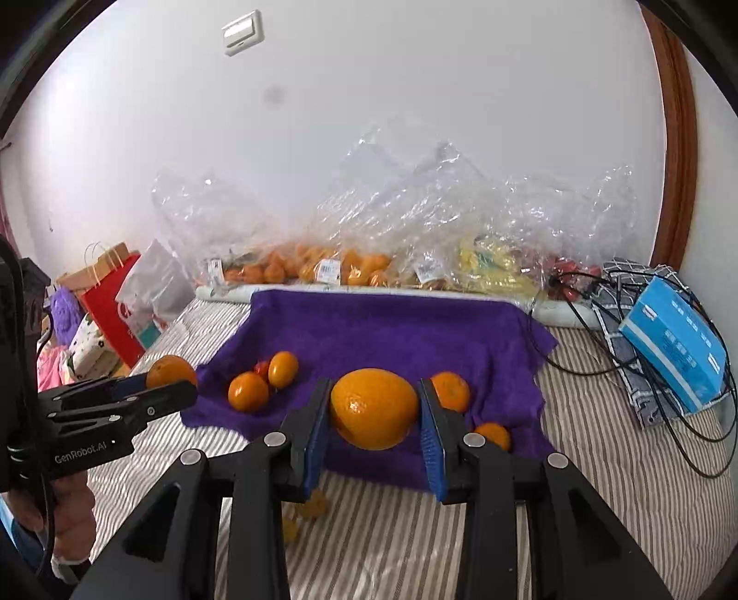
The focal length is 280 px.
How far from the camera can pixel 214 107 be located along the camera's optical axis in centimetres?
39.2

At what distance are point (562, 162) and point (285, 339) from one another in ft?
1.673

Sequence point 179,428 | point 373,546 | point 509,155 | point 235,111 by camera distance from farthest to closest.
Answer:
point 235,111
point 509,155
point 179,428
point 373,546

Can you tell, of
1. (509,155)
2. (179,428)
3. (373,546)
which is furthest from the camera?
(509,155)

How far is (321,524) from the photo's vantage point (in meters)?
0.180

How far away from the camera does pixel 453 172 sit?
384 millimetres

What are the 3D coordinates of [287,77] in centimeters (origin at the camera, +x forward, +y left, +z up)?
(34.8, 15.1, 40.9)

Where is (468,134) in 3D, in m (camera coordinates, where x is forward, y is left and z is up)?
(0.360, -0.145, 0.277)

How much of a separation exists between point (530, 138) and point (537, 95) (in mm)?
79

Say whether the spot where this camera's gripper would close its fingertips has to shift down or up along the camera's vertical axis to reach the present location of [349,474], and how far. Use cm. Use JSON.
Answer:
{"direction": "down", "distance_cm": 10.0}

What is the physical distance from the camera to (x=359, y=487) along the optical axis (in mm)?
205

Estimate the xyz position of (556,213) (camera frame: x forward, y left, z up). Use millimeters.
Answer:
(297, -235, 131)

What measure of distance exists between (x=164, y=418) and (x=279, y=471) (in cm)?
33.2

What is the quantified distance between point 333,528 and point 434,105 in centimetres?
53.2

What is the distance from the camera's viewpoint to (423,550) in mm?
153

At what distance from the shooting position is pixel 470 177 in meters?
0.377

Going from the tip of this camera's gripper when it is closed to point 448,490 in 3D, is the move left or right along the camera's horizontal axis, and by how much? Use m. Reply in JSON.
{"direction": "right", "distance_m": 0.018}

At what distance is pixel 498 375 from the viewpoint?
261mm

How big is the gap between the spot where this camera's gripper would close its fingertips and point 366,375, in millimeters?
25

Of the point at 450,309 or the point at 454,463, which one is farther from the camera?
the point at 450,309

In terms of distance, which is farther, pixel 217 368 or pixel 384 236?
pixel 384 236

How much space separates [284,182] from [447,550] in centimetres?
57.2

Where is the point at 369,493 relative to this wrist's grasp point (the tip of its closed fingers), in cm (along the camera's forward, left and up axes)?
(7.1, 0.6, -11.0)

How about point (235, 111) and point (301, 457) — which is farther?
point (235, 111)

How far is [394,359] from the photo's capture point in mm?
312

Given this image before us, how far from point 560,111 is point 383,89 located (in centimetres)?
28.7

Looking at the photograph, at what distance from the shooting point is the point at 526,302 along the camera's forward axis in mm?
304
